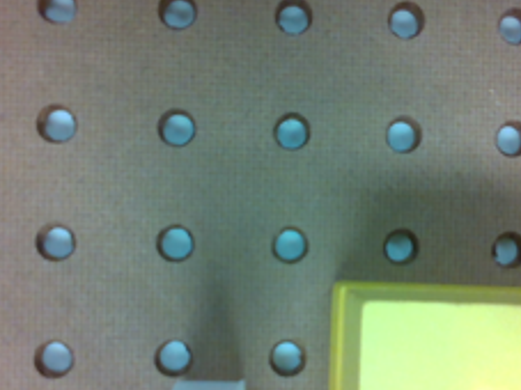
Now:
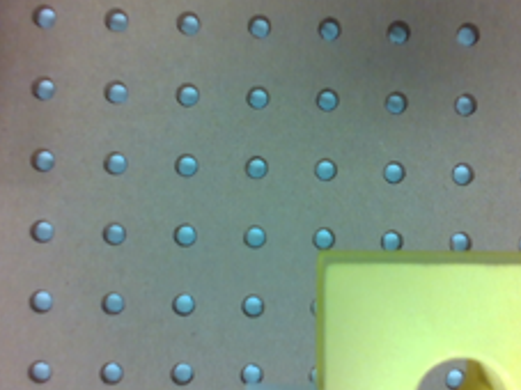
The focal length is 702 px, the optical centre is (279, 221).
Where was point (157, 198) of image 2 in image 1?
[128, 182]
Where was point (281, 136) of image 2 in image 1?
[331, 80]
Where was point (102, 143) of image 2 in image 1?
[33, 89]
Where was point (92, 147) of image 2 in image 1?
[18, 97]
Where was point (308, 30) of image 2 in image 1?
out of view
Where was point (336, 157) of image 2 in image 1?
[420, 114]
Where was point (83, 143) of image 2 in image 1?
[2, 89]
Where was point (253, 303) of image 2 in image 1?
[287, 354]
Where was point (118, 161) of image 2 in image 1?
[61, 121]
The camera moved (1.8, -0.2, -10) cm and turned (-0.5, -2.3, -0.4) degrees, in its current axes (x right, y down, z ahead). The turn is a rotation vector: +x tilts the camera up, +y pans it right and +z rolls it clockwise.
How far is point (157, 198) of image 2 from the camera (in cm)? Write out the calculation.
Same point in image 1: (128, 182)
Lens distortion: small
Without the rotation = (128, 182) rotated by (0.5, 2.3, 0.4) degrees = (157, 175)
Disparity in y = 175 - 198 = -23 px
Pixels from centre = 175 - 221 = -46 px
Depth = (focal length · move down - pixels from centre · move ahead) / disparity = (702 · (-0.2) - (-46) · (-10)) / (-23) = (-140.4 - 460) / (-23) = -600.4 / (-23) = 26.1 cm
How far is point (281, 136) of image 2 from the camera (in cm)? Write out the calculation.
Same point in image 1: (331, 80)
Lens distortion: small
Without the rotation = (331, 80) rotated by (0.5, 2.3, 0.4) degrees = (361, 74)
Disparity in x = 361 - 281 = 80 px
Pixels from centre = 361 - 279 = 82 px
Depth = (focal length · move right - pixels from centre · move ahead) / disparity = (702 · 1.8 - 82 · (-10)) / 80 = (1263.6 - (-820)) / 80 = 2083.6 / 80 = 26.0 cm
